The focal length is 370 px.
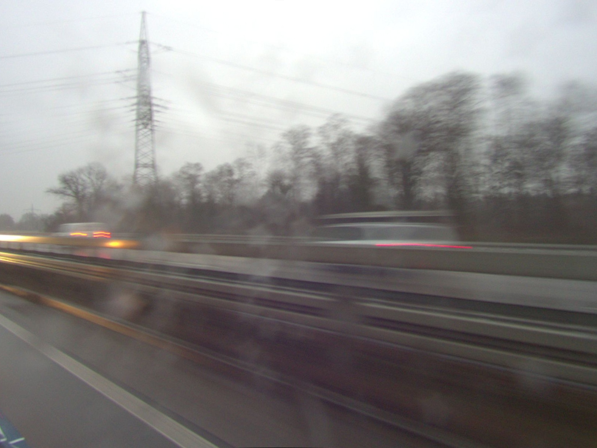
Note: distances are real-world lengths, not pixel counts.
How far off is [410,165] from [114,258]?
45.2 meters

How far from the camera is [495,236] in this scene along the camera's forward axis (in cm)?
299

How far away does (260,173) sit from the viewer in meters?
56.6

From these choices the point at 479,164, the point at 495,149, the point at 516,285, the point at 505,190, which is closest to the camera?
the point at 516,285

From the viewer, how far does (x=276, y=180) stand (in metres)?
59.7

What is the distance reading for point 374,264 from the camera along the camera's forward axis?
3607 mm

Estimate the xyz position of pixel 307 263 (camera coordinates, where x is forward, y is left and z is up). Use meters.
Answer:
(4.32, -0.10, -0.44)

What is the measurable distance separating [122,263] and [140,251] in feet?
6.37

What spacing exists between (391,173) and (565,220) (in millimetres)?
36050

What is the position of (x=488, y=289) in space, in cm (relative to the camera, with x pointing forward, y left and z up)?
(305, -151, -51)

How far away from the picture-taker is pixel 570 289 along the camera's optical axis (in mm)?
2769

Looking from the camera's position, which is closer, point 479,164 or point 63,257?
point 63,257

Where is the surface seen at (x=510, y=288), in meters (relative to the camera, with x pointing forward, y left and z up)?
(3.00, -1.66, -0.49)

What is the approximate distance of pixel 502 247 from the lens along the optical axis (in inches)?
116

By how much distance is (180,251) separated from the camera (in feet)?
18.3

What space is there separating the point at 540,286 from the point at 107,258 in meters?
8.21

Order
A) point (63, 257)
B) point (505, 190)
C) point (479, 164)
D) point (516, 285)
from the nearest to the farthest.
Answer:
point (516, 285)
point (63, 257)
point (479, 164)
point (505, 190)

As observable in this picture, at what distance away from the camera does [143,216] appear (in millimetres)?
63825

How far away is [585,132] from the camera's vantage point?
1265 inches

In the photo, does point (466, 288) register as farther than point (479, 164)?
No

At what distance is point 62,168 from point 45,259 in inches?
227

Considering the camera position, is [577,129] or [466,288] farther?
[577,129]

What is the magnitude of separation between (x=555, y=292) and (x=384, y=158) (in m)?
36.2
